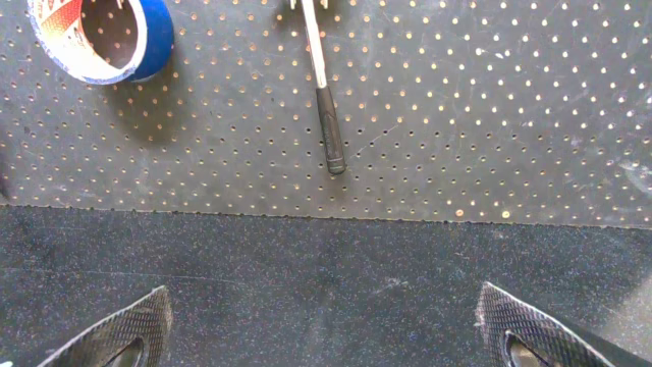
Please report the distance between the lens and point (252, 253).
about 332 mm
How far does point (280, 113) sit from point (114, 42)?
about 166 mm
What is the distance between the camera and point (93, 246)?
about 341 mm
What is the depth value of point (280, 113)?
about 329 mm
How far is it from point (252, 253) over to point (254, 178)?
about 82 mm
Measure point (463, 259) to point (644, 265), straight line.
about 172 mm
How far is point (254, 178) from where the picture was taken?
about 364 mm
